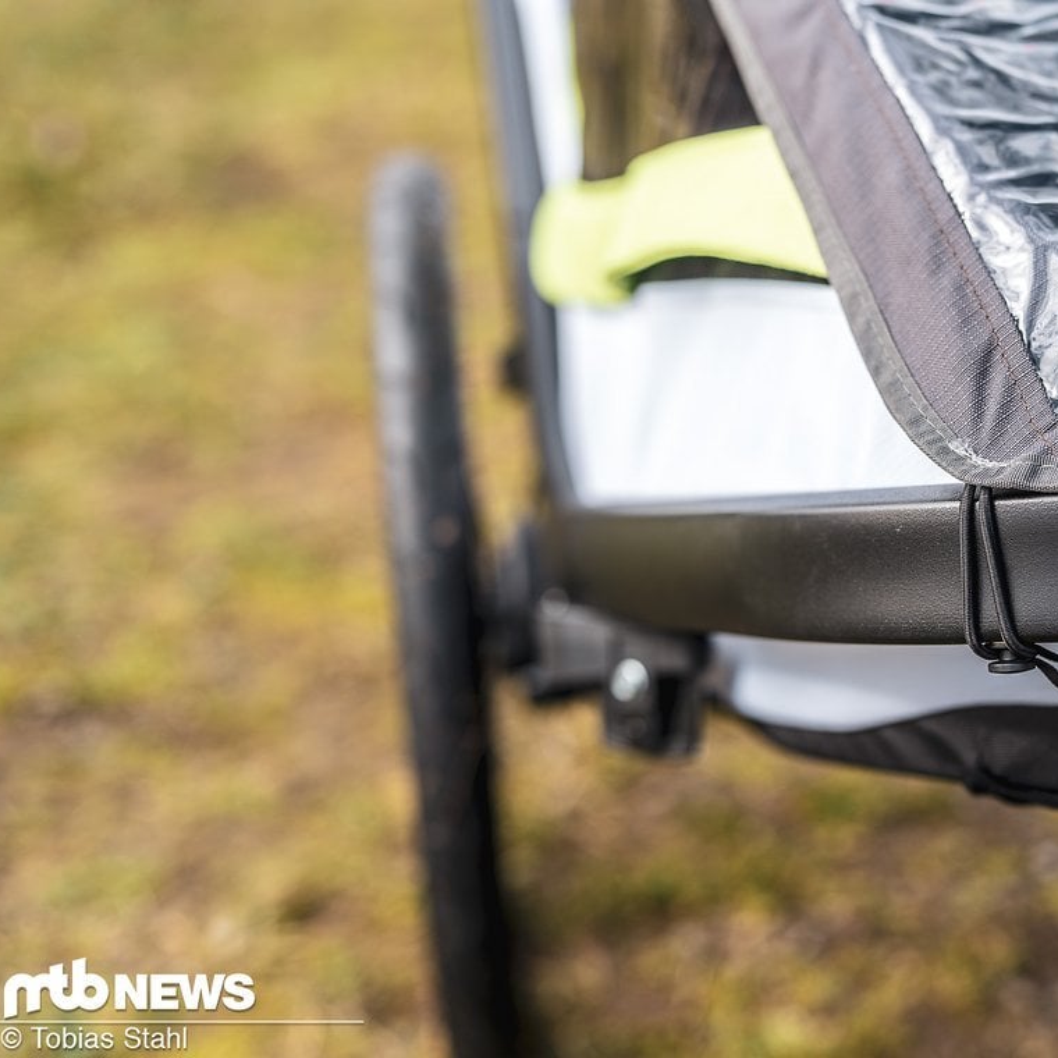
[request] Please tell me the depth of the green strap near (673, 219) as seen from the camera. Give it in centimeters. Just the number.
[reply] 94.3
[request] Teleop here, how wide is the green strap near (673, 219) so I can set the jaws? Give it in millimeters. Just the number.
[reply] 45
